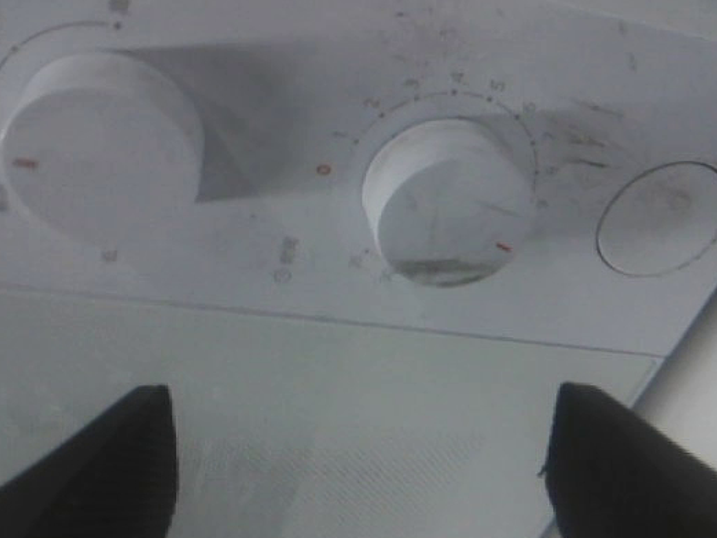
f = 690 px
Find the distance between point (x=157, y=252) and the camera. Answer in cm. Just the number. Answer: 16.6
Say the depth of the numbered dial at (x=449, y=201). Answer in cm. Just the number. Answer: 14.8
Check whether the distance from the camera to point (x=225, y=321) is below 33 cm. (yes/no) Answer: Yes
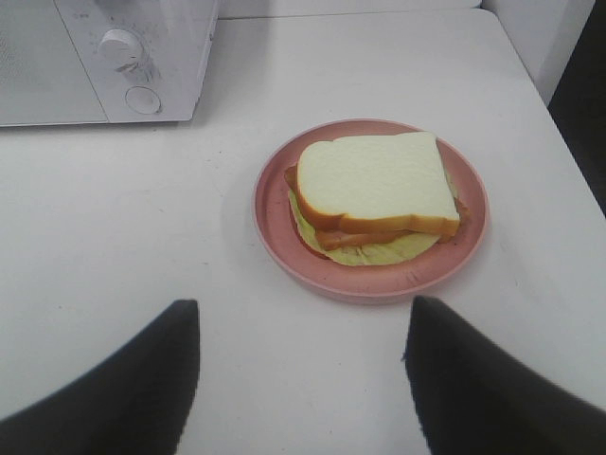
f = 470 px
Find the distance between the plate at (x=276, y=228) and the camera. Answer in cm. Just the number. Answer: 43.5
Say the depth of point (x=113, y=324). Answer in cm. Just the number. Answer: 38.9
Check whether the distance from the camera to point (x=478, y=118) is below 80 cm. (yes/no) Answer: Yes
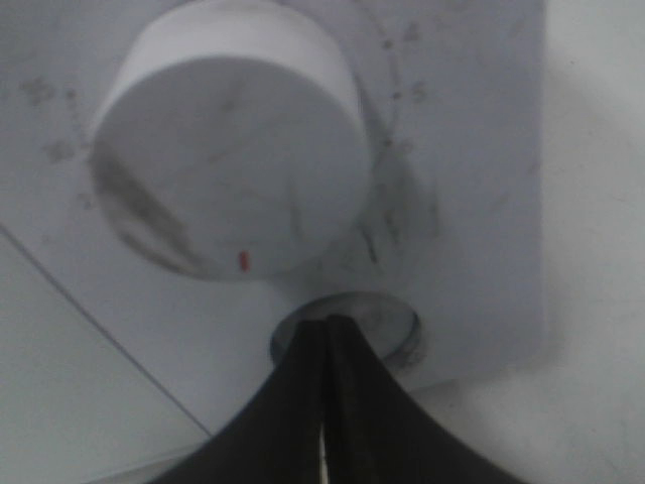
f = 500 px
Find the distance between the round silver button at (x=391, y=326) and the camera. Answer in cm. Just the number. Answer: 11.7
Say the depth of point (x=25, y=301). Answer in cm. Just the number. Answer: 10.1
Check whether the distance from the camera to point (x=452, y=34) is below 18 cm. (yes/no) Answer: Yes
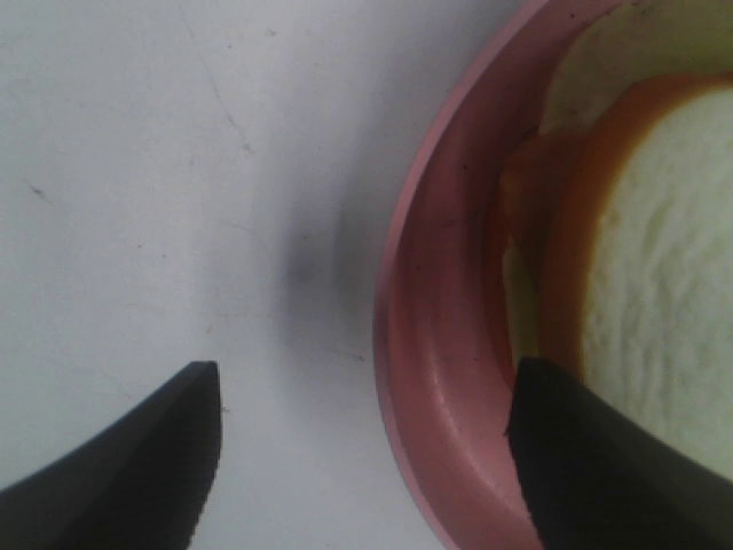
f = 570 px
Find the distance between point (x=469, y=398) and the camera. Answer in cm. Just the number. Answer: 17.4
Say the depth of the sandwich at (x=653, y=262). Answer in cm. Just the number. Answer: 12.1
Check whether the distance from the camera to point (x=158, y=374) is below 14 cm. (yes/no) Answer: No
